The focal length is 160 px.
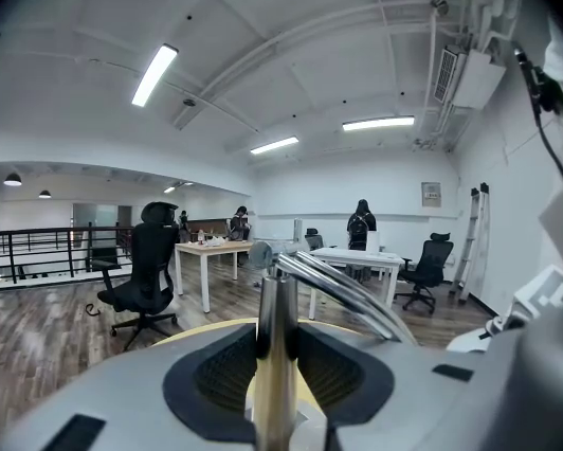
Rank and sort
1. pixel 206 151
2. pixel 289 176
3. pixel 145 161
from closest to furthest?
pixel 145 161 → pixel 206 151 → pixel 289 176

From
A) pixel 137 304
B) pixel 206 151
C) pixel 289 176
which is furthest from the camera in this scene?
pixel 289 176

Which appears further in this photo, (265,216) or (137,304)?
(265,216)

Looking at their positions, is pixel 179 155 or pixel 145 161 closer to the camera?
pixel 145 161

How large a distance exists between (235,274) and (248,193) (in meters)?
3.10

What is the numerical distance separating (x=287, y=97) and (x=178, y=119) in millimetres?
2373

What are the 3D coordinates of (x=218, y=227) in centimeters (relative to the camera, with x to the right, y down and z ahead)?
(-244.9, 3.3, 596.6)

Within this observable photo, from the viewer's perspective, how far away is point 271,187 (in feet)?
16.77

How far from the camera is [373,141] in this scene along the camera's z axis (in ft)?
11.36

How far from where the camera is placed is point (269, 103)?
2.81 m

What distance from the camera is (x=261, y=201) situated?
17.260 ft

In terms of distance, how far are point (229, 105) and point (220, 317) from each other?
3.73 m

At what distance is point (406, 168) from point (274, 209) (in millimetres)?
3736

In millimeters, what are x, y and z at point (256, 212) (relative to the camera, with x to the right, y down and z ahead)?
(-835, -454, 5355)

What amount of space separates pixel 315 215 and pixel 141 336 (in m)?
4.29

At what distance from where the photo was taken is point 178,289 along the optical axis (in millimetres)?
1962

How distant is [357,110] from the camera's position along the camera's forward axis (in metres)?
2.73

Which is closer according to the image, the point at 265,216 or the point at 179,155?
the point at 179,155

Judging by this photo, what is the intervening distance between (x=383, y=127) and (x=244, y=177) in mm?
4077

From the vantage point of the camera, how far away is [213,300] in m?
1.95

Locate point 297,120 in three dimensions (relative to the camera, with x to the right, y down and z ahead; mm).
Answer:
(368, -2323, 3234)

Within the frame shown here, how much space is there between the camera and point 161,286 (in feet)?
3.29

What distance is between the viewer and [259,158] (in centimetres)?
486.2
